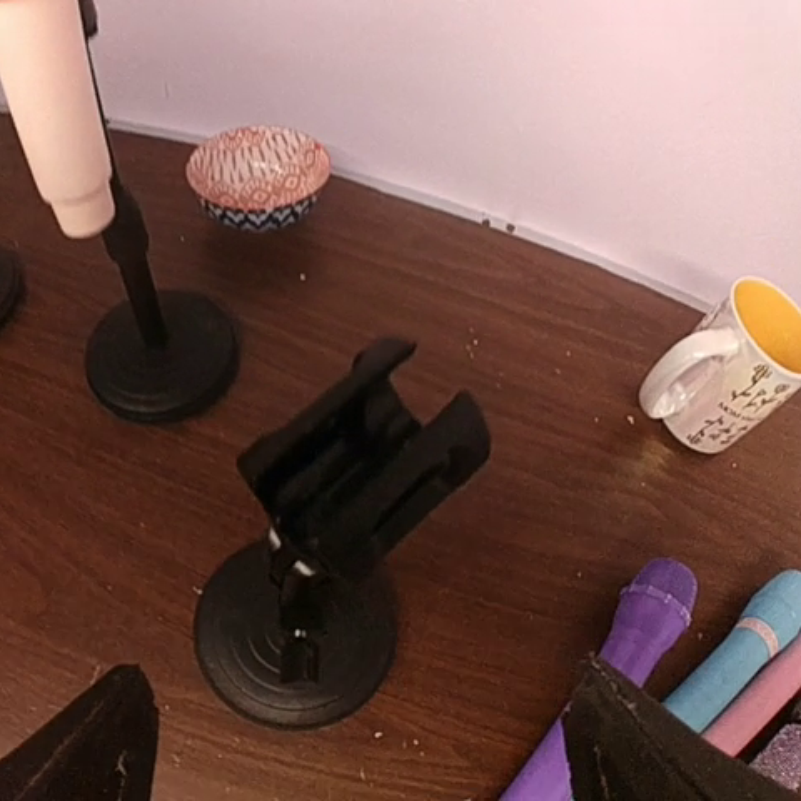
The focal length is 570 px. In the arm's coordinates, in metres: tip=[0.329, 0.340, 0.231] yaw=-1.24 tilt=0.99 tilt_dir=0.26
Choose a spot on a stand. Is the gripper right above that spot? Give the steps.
Stand: at (304, 658)
Spot straight below the gripper: (321, 715)
Gap right in the picture ≈ -0.010 m
Gap up in the picture ≈ 0.016 m
Picture right, in the arm's axes = (cos(yaw), sin(yaw)) = (cos(-1.24), sin(-1.24)) = (0.325, -0.946)
Picture up, in the arm's axes = (-sin(yaw), cos(yaw)) = (0.946, 0.325)
Move = gap right × picture right + gap up × picture up = -0.010 × (0.325, -0.946) + 0.016 × (0.946, 0.325) = (0.012, 0.015) m
New position = tip + move = (0.329, 0.340) + (0.012, 0.015) = (0.341, 0.355) m
Length of the move = √(0.012² + 0.015²) = 0.019 m
Lined up (within 0.02 m)? 0.019 < 0.02, so yes
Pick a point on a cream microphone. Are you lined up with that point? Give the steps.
Cream microphone: at (34, 34)
Spot straight below the gripper: (321, 715)
Gap right in the picture ≈ -0.104 m
Gap up in the picture ≈ 0.165 m
Picture right, in the arm's axes = (cos(yaw), sin(yaw)) = (cos(-1.24), sin(-1.24)) = (0.325, -0.946)
Picture up, in the arm's axes = (-sin(yaw), cos(yaw)) = (0.946, 0.325)
Move = gap right × picture right + gap up × picture up = -0.104 × (0.325, -0.946) + 0.165 × (0.946, 0.325) = (0.122, 0.152) m
New position = tip + move = (0.329, 0.340) + (0.122, 0.152) = (0.451, 0.492) m
Length of the move = √(0.122² + 0.152²) = 0.195 m
Lined up (within 0.02 m)? 0.195 ≥ 0.02, so no
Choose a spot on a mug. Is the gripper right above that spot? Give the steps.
Mug: at (750, 354)
Spot straight below the gripper: (321, 715)
Gap right in the picture ≈ 0.267 m
Gap up in the picture ≈ 0.179 m
Picture right, in the arm's axes = (cos(yaw), sin(yaw)) = (cos(-1.24), sin(-1.24)) = (0.325, -0.946)
Picture up, in the arm's axes = (-sin(yaw), cos(yaw)) = (0.946, 0.325)
Move = gap right × picture right + gap up × picture up = 0.267 × (0.325, -0.946) + 0.179 × (0.946, 0.325) = (0.256, -0.194) m
New position = tip + move = (0.329, 0.340) + (0.256, -0.194) = (0.585, 0.146) m
Length of the move = √(0.256² + (-0.194)²) = 0.321 m
Lined up (within 0.02 m)? 0.321 ≥ 0.02, so no
